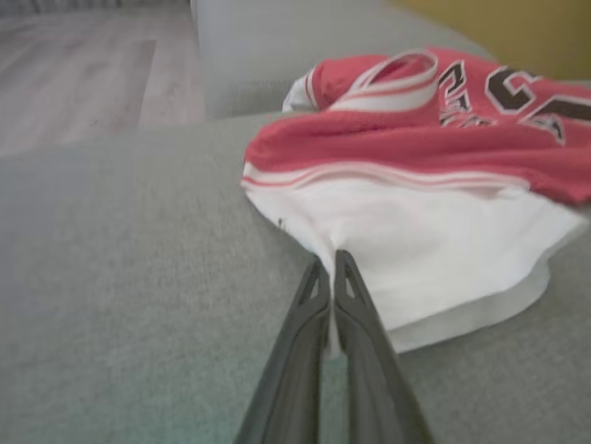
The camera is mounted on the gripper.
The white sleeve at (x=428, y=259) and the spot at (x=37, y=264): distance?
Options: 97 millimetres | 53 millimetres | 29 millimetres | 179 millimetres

179 millimetres

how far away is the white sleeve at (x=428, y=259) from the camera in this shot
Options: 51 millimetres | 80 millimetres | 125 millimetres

125 millimetres

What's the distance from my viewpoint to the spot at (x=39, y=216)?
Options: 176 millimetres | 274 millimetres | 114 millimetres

176 millimetres

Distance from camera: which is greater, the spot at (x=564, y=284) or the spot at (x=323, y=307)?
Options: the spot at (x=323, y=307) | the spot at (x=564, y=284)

the spot at (x=564, y=284)

